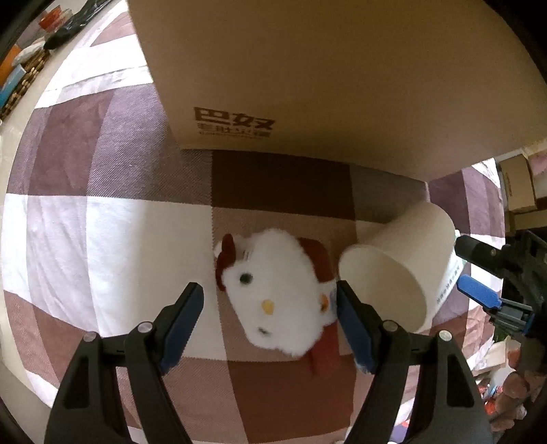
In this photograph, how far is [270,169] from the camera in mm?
134

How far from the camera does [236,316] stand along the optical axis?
12.3 centimetres

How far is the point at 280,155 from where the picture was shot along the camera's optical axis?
0.14 meters

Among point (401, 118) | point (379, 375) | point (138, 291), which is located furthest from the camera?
point (138, 291)

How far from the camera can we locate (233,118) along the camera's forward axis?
0.318ft

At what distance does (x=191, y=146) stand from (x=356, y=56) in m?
0.11

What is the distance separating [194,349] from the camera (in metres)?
0.11

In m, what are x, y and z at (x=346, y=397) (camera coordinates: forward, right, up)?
(0.131, 0.065, -0.153)

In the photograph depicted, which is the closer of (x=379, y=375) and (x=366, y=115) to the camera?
(x=379, y=375)

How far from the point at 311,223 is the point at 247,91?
0.291 ft

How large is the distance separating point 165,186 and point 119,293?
3.17 inches

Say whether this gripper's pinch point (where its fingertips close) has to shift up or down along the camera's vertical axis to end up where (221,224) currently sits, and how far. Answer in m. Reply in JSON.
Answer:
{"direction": "up", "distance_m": 0.036}

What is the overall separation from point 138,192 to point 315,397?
0.671 ft

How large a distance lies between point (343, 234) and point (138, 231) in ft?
0.45

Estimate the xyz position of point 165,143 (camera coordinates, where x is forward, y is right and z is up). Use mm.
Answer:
(121, -74, 57)

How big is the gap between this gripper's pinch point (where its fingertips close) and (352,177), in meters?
0.09

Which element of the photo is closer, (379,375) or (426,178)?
(379,375)

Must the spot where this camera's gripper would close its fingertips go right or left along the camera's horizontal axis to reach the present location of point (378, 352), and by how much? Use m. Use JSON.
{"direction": "right", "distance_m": 0.041}

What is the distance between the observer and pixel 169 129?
123mm

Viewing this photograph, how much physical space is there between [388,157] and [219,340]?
0.17 m

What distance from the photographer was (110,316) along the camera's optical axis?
105mm

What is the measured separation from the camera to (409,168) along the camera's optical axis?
137 millimetres

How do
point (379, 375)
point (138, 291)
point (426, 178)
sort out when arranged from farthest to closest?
point (426, 178), point (138, 291), point (379, 375)

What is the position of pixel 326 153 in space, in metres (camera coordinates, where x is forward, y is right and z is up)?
(0.132, 0.035, 0.049)

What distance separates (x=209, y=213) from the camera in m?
0.12

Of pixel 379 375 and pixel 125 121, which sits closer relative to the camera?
pixel 379 375

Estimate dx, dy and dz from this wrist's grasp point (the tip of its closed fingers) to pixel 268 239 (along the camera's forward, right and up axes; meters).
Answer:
(-0.008, -0.003, 0.027)
